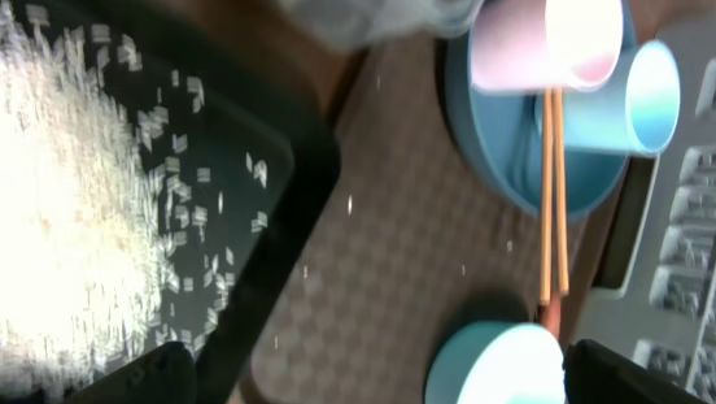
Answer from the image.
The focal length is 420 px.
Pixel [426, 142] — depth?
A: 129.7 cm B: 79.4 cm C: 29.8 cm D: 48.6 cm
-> C
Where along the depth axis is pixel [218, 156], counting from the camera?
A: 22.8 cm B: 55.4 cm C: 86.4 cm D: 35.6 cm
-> A
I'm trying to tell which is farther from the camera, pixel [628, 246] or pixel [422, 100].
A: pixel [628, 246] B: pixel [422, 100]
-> A
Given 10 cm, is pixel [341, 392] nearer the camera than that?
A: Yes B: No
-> B
